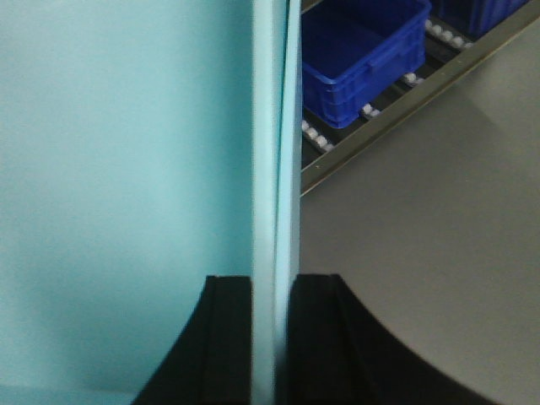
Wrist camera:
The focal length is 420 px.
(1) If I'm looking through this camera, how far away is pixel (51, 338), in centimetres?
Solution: 21.6
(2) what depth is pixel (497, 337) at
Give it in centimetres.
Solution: 98.3
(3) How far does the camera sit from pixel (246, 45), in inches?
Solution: 8.4
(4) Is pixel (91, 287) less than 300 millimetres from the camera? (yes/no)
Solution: yes
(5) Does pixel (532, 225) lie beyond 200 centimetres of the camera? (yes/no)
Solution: no
